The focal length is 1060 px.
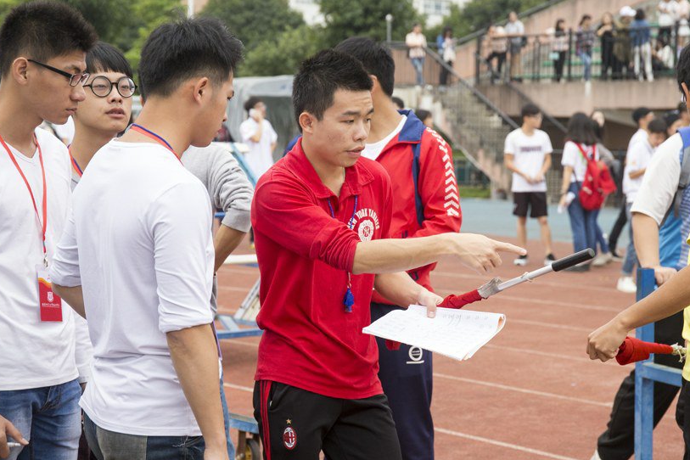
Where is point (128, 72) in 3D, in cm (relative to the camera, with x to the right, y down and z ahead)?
(-86, -62, 424)

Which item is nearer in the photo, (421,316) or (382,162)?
(421,316)

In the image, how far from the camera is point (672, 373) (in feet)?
14.7

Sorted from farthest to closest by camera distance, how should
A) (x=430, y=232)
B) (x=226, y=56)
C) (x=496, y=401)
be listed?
(x=496, y=401)
(x=430, y=232)
(x=226, y=56)

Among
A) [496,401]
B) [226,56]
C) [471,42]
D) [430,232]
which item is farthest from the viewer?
[471,42]

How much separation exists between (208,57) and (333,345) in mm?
1143

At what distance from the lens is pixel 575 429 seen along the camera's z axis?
253 inches

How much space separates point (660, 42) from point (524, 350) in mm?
16560

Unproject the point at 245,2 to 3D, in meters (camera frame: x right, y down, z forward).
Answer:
(-6.47, -14.88, 69.75)

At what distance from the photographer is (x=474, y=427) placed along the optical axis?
6.48 meters

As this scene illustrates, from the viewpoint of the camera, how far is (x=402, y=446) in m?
4.26

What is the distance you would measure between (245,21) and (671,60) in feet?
156

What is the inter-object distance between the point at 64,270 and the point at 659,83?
73.2ft

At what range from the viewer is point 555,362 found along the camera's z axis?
27.1ft

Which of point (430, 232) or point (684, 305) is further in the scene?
point (430, 232)

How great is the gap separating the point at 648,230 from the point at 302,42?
47325mm

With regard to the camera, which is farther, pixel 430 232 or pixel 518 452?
pixel 518 452

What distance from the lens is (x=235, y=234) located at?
4.29m

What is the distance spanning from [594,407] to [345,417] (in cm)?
385

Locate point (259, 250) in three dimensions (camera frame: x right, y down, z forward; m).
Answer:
(-0.29, 0.07, 3.58)

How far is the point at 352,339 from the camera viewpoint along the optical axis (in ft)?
11.4

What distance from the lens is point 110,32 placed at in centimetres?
4184

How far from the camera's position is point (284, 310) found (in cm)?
345
